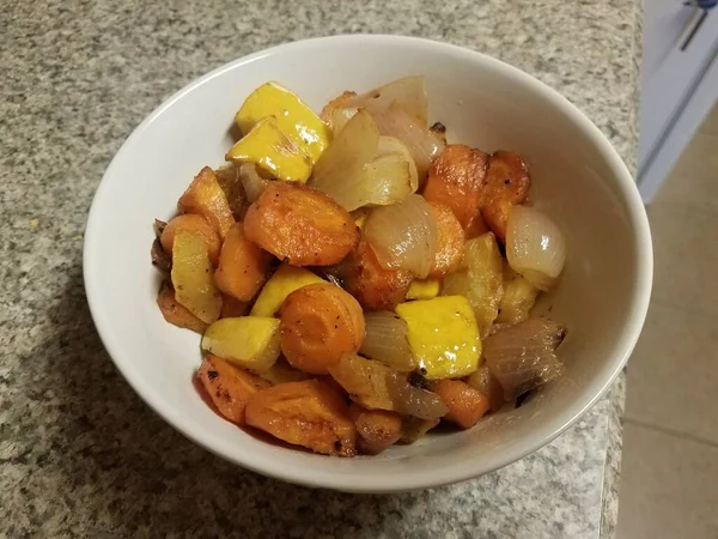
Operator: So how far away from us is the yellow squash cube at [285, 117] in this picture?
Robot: The depth is 12.8 in.
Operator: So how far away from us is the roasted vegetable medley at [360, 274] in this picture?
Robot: The depth is 11.6 in.
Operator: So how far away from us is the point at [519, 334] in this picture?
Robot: The depth is 11.6 in.
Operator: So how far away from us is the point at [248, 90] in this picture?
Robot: The depth is 13.0 in.
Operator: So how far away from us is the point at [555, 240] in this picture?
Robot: The depth is 12.2 in.
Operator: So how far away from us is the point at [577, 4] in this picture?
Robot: The depth is 17.0 in.
